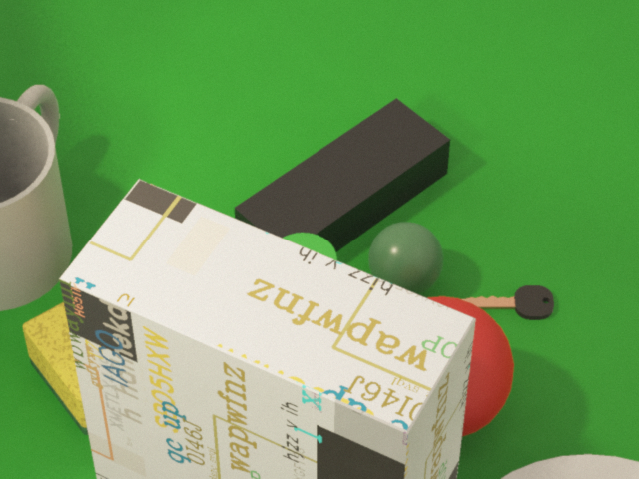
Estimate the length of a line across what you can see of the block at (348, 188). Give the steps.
Actual size ≈ 5.2 cm
Edges: (321, 148), (374, 225)
Apparent size = √((374 − 321)² + (225 − 148)²) = 93 px
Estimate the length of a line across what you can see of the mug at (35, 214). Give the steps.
Actual size ≈ 11.4 cm
Edges: (35, 85), (35, 299)
Apparent size = 299 − 85 = 214 px
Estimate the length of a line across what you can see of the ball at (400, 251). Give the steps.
Actual size ≈ 3.9 cm
Edges: (374, 241), (442, 269)
Apparent size = √((442 − 374)² + (269 − 241)²) = 74 px
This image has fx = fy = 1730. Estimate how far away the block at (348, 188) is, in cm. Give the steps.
Distance = focal length × actual size / apparent size = 1730 × 5.2 / 93 = 96.7 cm
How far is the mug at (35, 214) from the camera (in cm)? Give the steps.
Distance = focal length × actual size / apparent size = 1730 × 11.4 / 214 = 92.2 cm
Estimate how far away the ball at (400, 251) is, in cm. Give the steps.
Distance = focal length × actual size / apparent size = 1730 × 3.9 / 74 = 91.2 cm
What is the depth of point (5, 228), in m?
0.87
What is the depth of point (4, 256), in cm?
88.5
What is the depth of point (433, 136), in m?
0.96
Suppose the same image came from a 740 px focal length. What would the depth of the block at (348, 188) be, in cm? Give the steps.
Distance = focal length × actual size / apparent size = 740 × 5.2 / 93 = 41.4 cm
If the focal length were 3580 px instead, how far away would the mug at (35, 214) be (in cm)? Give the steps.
Distance = focal length × actual size / apparent size = 3580 × 11.4 / 214 = 190.7 cm
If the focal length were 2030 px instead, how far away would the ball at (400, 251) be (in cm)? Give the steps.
Distance = focal length × actual size / apparent size = 2030 × 3.9 / 74 = 107.0 cm
